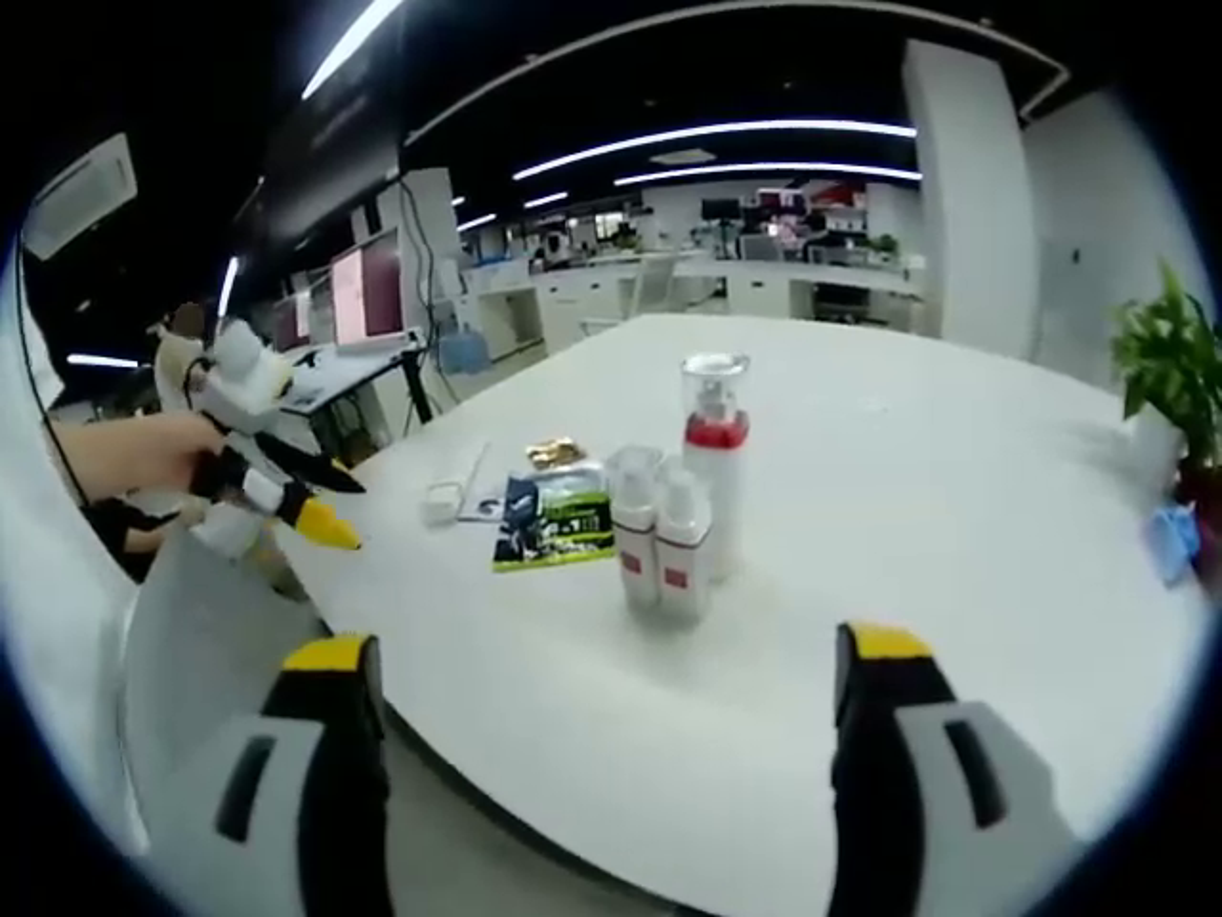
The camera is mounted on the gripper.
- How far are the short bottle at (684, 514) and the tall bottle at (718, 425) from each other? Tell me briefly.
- 5.9 cm
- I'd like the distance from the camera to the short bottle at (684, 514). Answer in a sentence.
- It's about 21.7 cm away.
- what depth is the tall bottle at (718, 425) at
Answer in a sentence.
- I'd estimate 23.3 cm.
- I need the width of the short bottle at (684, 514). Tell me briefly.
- roughly 3.2 cm
